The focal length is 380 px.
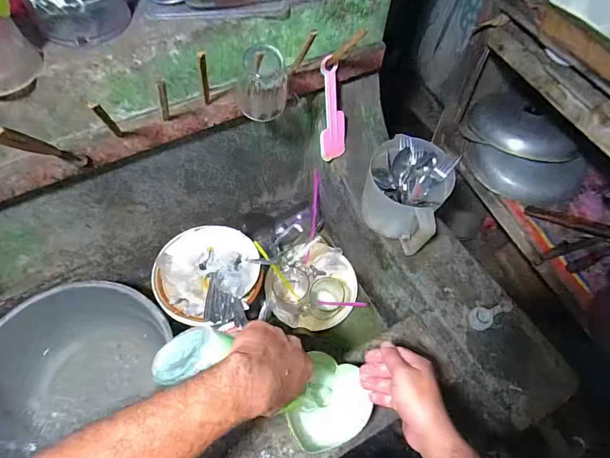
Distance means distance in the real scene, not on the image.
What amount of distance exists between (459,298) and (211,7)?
0.609 meters

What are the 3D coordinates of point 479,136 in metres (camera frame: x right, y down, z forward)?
(0.526, -0.279, 1.131)

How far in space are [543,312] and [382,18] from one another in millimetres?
957

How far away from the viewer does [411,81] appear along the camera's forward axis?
226.2 cm

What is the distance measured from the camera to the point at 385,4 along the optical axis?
62.1cm

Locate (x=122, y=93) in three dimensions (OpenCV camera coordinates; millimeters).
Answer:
(-254, -188, 528)

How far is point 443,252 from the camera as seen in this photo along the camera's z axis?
2.339 ft

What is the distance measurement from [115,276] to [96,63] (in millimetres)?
528

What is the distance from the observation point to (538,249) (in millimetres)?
1072

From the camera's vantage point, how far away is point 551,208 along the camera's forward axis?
1.127 m

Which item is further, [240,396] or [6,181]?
[6,181]

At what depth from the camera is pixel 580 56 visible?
2.531ft

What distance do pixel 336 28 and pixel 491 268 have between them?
116.9cm

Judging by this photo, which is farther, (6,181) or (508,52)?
(508,52)

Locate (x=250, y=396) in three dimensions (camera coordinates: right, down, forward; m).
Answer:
(-0.048, 0.148, 0.334)

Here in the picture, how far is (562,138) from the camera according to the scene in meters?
1.100

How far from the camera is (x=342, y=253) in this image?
0.971 metres

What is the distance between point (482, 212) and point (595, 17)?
0.709 metres

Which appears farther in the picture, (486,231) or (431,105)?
(431,105)

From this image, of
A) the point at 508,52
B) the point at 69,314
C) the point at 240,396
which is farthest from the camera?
the point at 508,52

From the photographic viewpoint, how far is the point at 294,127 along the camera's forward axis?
0.766 m

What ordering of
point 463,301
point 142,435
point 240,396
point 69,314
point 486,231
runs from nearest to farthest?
1. point 142,435
2. point 240,396
3. point 463,301
4. point 69,314
5. point 486,231

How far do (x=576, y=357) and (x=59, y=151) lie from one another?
1304 millimetres
